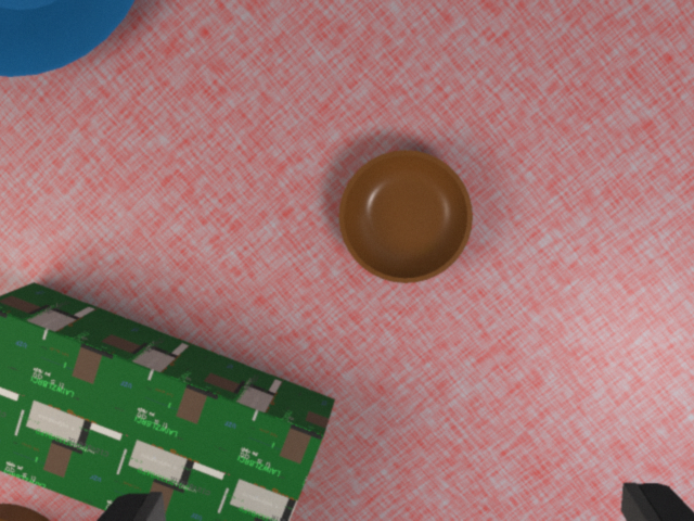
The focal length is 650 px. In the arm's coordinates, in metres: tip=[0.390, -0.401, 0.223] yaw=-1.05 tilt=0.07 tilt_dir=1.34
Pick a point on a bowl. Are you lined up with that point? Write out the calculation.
Bowl: pixel (406, 216)
Spot straight below the gripper: (412, 218)
Error right in the picture ≈ -0.004 m
Error up in the picture ≈ 0.001 m
Picture right, in the arm's axes = (cos(yaw), sin(yaw)) = (cos(-1.05), sin(-1.05)) = (0.498, -0.867)
Picture up, in the arm's axes = (-sin(yaw), cos(yaw)) = (0.867, 0.498)
Move = error right × picture right + error up × picture up = -0.004 × (0.498, -0.867) + 0.001 × (0.867, 0.498) = (-0.001, 0.004) m
New position = tip + move = (0.390, -0.401) + (-0.001, 0.004) = (0.389, -0.397) m
Distance to move = √((-0.001)² + 0.004²) = 0.004 m
Lined up (within 0.02 m)? 0.004 < 0.02, so yes
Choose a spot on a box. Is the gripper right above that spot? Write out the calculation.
Box: pixel (130, 413)
Spot straight below the gripper: (412, 218)
Error right in the picture ≈ -0.163 m
Error up in the picture ≈ -0.103 m
Picture right, in the arm's axes = (cos(yaw), sin(yaw)) = (cos(-1.05), sin(-1.05)) = (0.498, -0.867)
Picture up, in the arm's axes = (-sin(yaw), cos(yaw)) = (0.867, 0.498)
Move = error right × picture right + error up × picture up = -0.163 × (0.498, -0.867) + (-0.103) × (0.867, 0.498) = (-0.170, 0.090) m
New position = tip + move = (0.390, -0.401) + (-0.170, 0.090) = (0.220, -0.311) m
Distance to move = √((-0.170)² + 0.090²) = 0.192 m
Lined up (within 0.02 m)? 0.192 ≥ 0.02, so no
